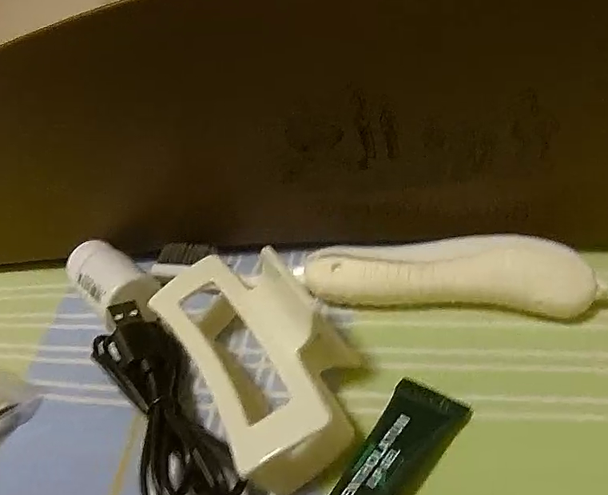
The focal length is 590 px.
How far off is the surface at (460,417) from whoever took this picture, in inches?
Estimated at 6.7 inches.
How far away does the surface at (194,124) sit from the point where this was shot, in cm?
That's 19.5 centimeters.
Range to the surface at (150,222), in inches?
It's roughly 9.5 inches from the lens.
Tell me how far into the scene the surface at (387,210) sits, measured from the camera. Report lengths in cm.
Close to 21.1 centimeters.
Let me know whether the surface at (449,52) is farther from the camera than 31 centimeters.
No
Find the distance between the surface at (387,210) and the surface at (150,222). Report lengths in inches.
approx 3.8 inches
